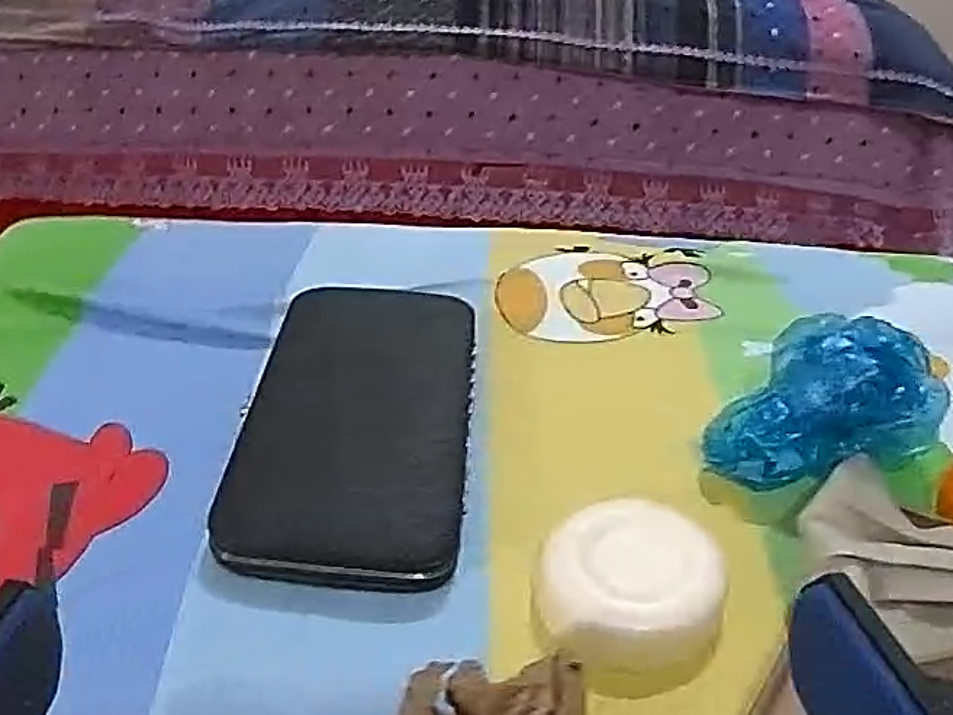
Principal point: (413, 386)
Query: Where in 3D space is the black phone, relative to the camera? Use the camera axes x right, y down, z forward and give the answer in centimeters.
Result: (-2.5, 4.8, 29.1)
